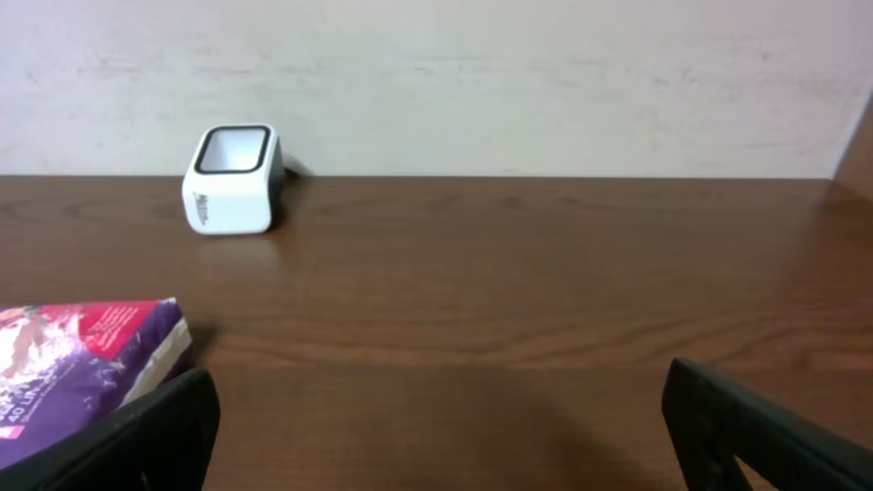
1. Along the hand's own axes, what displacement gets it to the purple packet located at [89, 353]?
19.6 cm left; 8.9 cm down; 12.7 cm forward
